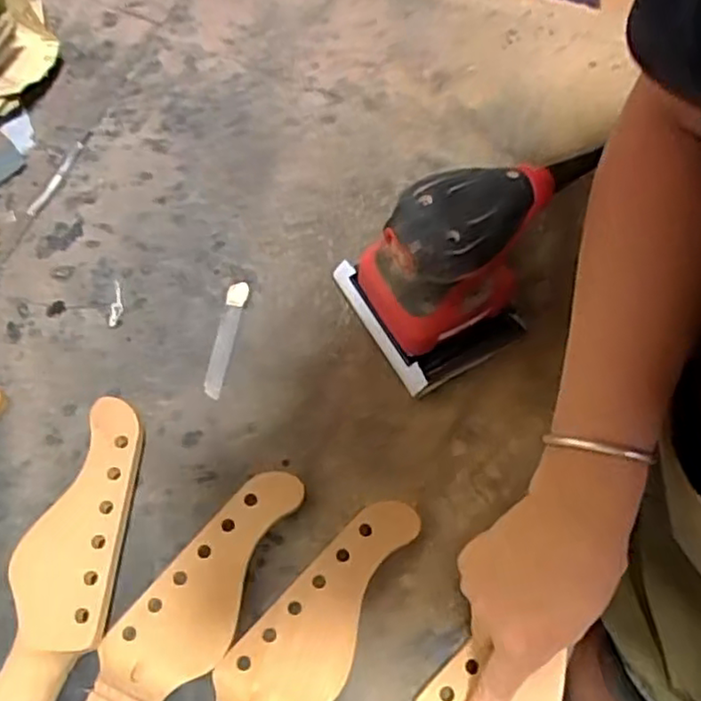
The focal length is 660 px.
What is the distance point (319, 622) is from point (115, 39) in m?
0.571

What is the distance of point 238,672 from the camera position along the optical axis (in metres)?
0.414

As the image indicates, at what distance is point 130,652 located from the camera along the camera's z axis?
0.413 meters

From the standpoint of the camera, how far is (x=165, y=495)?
0.481 metres

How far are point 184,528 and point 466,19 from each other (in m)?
0.565

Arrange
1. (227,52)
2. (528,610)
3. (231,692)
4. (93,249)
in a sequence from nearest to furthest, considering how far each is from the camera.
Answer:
1. (528,610)
2. (231,692)
3. (93,249)
4. (227,52)

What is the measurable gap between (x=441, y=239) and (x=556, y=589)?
221 millimetres

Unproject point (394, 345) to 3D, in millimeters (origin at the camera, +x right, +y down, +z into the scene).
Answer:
(33, -3, 523)

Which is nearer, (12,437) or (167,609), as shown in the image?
(167,609)

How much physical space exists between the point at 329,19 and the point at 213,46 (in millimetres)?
119

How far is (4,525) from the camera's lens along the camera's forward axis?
458 mm

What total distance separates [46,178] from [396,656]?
49.8 centimetres

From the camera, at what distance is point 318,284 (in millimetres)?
564

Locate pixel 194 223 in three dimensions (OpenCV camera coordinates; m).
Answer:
(-0.136, -0.109, 0.578)

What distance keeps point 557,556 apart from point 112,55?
1.960ft

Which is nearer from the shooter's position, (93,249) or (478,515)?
(478,515)

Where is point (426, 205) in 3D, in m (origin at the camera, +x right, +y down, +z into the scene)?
(0.048, -0.092, 0.445)

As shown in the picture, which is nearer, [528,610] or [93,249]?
[528,610]

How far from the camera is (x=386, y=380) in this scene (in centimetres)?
53.0

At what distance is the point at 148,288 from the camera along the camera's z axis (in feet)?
1.810

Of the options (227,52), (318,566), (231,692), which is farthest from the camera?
(227,52)

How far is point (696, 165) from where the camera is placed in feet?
1.229

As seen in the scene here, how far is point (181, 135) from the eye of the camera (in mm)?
616
